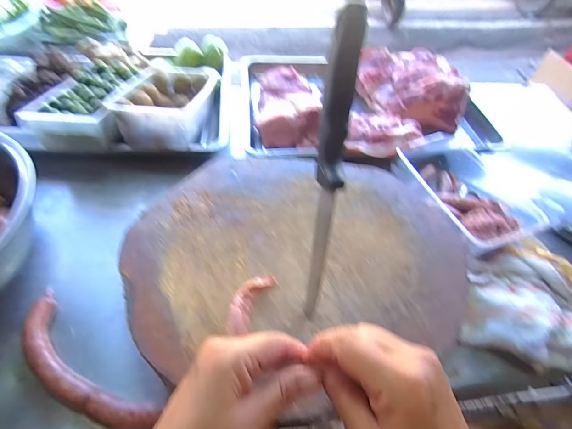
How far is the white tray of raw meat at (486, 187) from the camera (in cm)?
60.8
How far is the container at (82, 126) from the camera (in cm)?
65.5
